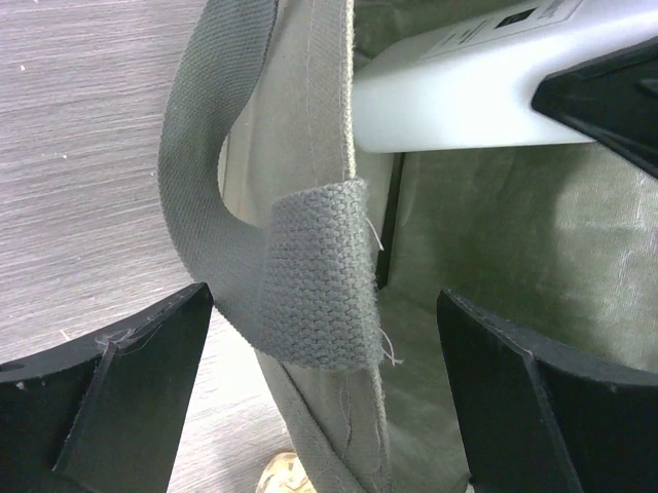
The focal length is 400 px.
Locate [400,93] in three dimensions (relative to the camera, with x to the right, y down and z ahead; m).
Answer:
(0.038, -0.082, 0.213)

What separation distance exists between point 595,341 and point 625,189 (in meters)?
0.086

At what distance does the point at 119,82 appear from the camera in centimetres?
33.0

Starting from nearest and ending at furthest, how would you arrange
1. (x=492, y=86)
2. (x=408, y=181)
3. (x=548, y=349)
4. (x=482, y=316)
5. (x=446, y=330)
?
(x=548, y=349), (x=482, y=316), (x=446, y=330), (x=492, y=86), (x=408, y=181)

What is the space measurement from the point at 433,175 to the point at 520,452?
30.7 cm

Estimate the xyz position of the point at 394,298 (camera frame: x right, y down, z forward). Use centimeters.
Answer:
(6.0, 4.6, 37.2)

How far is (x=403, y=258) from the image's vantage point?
1.278 ft

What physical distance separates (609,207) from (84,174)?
0.372 meters

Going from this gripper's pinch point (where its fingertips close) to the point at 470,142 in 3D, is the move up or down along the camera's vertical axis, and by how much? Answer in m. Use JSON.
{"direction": "up", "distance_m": 0.069}

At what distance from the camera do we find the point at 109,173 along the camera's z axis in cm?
33.0

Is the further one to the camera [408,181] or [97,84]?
[408,181]

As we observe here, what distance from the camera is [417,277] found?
371 millimetres

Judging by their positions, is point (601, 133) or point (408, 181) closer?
point (601, 133)

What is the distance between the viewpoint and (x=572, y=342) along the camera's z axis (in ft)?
0.777

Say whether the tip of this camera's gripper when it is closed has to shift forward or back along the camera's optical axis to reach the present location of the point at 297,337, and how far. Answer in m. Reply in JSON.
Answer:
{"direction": "back", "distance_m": 0.065}

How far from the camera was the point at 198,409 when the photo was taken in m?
0.359

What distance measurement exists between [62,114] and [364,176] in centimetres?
26.5

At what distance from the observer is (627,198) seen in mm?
218

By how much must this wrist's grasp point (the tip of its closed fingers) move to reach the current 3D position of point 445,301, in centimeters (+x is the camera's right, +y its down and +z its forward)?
(4.3, 0.2, -0.8)

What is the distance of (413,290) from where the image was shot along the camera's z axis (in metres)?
0.374

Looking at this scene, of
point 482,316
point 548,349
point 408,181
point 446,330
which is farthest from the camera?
point 408,181

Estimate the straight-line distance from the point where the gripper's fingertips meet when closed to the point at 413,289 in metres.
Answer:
0.240

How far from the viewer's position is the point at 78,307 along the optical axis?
0.326 m

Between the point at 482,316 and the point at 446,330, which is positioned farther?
the point at 446,330

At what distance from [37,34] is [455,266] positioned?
379mm

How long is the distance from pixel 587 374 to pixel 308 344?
0.172 ft

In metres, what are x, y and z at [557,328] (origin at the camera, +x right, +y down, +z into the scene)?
(0.141, 0.049, 0.247)
